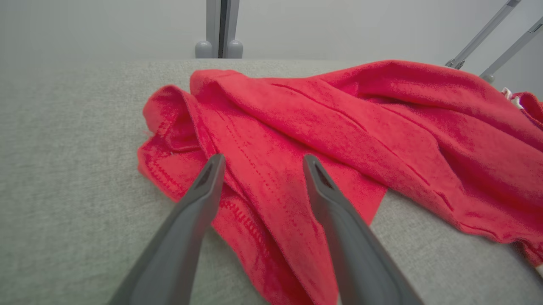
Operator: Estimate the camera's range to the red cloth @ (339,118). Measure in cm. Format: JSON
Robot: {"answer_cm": 13.6}
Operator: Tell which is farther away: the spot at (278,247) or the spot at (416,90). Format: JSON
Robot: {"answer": "spot at (416,90)"}
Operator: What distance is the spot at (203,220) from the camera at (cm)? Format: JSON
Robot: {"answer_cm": 7.4}
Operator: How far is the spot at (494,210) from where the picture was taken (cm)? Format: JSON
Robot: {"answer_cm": 14.2}
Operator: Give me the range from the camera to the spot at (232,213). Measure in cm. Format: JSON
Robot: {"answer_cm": 10.1}
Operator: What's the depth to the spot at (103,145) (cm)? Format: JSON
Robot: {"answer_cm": 12.5}
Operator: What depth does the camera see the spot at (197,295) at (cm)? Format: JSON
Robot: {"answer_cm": 8.8}
